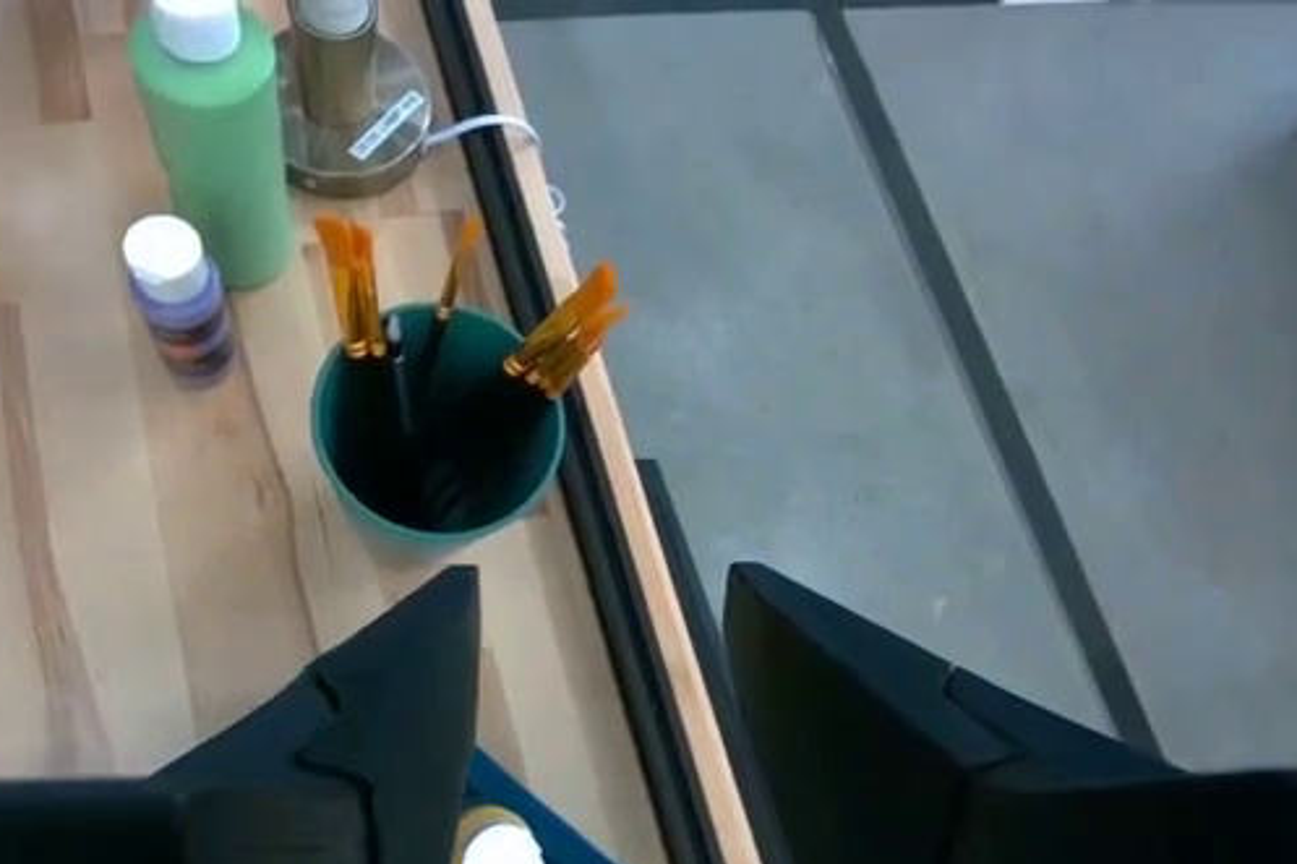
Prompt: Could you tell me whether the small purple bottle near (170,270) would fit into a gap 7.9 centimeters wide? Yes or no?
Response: yes

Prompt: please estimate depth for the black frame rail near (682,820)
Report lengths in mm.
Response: 373 millimeters

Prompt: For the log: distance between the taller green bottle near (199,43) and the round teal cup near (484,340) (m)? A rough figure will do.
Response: 0.14 meters

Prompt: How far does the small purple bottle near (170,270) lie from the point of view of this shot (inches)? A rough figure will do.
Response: 12 inches

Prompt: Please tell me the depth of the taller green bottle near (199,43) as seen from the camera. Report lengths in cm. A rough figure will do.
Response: 28 centimeters

